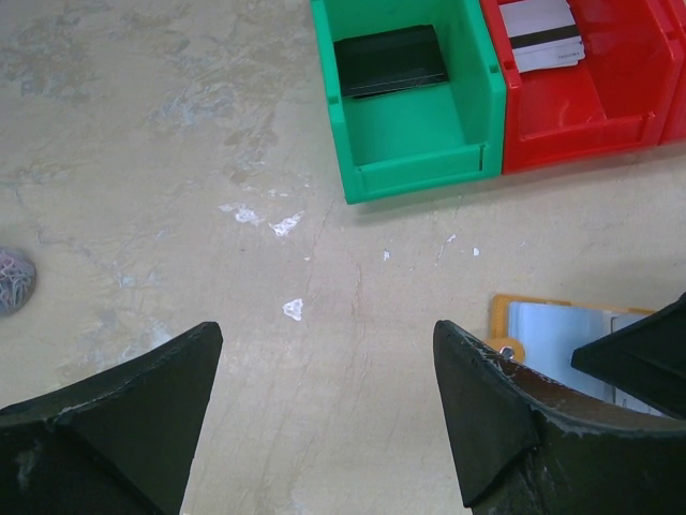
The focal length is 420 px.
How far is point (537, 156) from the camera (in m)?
0.31
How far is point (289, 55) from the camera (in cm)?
39.0
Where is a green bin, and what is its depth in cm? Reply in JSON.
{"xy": [420, 138], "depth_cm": 35.8}
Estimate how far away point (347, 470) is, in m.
0.30
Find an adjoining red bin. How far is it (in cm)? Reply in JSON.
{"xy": [606, 104], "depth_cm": 34.6}
